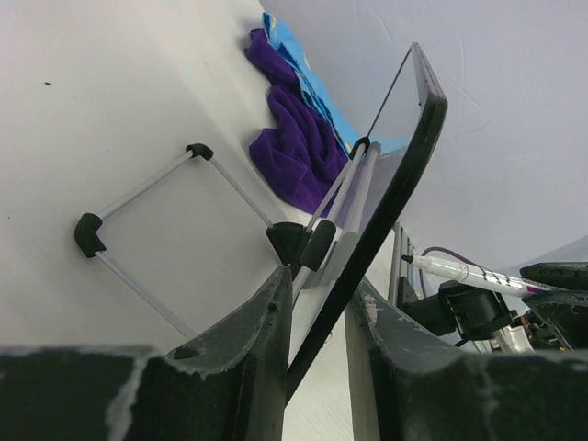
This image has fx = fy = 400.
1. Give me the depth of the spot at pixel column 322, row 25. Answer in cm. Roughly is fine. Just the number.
75
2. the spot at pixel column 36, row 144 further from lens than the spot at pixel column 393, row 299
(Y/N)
N
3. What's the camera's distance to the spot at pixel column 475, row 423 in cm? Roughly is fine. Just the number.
3
